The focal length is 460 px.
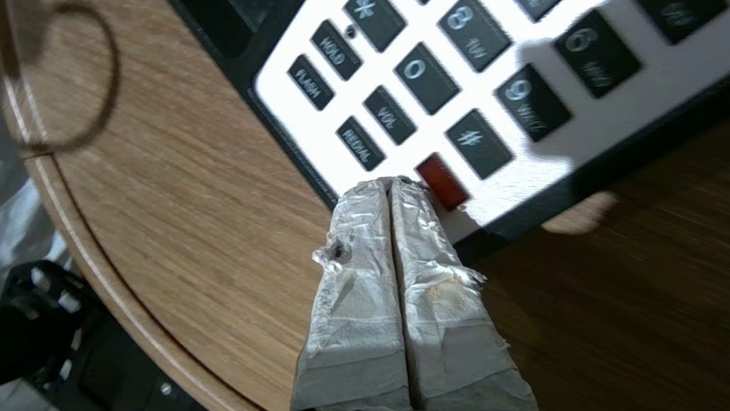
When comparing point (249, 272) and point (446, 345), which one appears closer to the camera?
point (446, 345)

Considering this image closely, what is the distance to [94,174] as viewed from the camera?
231 millimetres

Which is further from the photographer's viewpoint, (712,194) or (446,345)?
(712,194)

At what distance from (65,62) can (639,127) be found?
247 millimetres

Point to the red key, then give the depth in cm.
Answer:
(443, 182), 12.3 cm

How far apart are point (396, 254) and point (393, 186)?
25mm

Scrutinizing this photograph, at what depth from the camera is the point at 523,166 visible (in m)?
0.112

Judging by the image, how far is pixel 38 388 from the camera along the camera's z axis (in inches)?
20.13

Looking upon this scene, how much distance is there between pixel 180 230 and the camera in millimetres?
214

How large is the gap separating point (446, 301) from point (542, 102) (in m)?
0.050

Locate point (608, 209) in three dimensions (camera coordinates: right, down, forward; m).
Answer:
(0.070, 0.001, 0.133)

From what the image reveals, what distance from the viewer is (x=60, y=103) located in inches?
9.07

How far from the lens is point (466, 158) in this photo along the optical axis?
4.61 inches

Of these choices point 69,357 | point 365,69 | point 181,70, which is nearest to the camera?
point 365,69

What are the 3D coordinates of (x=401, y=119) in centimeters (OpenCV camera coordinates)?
(0.9, -2.2, 12.0)

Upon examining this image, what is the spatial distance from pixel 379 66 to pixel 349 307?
6.1cm

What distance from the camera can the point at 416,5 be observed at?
4.16 inches

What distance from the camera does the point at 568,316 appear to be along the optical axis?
0.147 meters
